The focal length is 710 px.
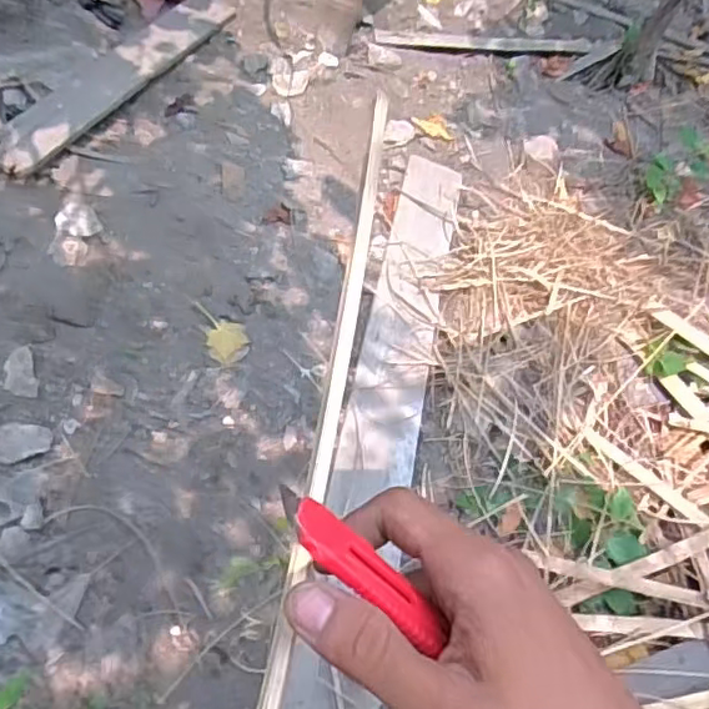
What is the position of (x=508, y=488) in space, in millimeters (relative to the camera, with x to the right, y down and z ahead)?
(206, 179, 954)

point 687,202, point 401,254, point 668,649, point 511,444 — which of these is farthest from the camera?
point 687,202

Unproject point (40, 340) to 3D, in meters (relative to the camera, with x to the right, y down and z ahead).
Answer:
(-0.439, -0.020, 0.998)

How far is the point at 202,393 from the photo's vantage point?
3.310ft

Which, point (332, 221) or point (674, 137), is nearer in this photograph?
point (332, 221)

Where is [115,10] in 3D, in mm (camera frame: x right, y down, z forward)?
(-437, -629, 1305)

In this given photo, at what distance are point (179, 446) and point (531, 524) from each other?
18.71 inches

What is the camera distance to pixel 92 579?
83.5 cm

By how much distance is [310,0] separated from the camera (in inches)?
54.96

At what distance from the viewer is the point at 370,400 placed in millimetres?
1024

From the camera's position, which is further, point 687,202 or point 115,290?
point 687,202

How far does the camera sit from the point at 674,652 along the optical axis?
80.9cm

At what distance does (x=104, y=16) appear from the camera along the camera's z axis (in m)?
1.285

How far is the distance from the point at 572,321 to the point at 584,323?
1.9 cm

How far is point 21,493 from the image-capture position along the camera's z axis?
0.873 meters

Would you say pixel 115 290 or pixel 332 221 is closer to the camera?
pixel 115 290

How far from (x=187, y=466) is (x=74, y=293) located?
0.313 m

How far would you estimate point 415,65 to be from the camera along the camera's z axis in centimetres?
142.3

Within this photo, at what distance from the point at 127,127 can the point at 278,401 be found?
1.802 ft

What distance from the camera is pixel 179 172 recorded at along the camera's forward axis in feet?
3.804

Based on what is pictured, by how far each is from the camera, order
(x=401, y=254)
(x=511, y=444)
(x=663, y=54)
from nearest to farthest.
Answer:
1. (x=511, y=444)
2. (x=401, y=254)
3. (x=663, y=54)

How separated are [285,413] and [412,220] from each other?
0.423m

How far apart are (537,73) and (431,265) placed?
0.590m
